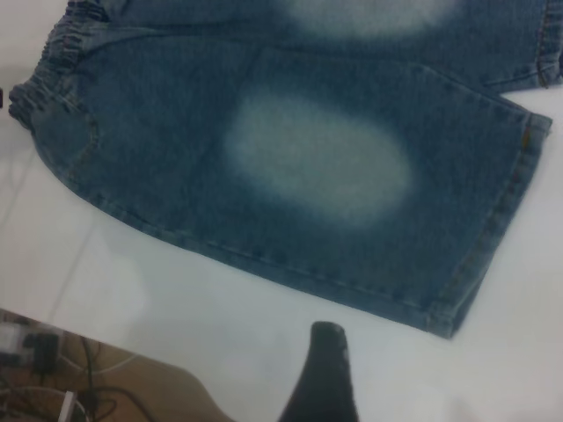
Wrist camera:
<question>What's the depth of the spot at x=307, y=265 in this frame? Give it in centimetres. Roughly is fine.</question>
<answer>44 cm, roughly.</answer>
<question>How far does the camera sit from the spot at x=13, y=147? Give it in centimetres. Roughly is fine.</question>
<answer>Roughly 58 cm.</answer>
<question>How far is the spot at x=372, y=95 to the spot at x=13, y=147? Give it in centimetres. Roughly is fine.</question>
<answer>38 cm</answer>
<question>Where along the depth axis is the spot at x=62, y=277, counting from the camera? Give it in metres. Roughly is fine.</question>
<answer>I'd estimate 0.51 m.</answer>
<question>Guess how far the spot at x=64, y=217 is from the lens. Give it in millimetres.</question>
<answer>The spot at x=64, y=217 sits about 532 mm away.</answer>
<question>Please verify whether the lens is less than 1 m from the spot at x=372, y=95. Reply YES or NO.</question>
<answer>YES</answer>
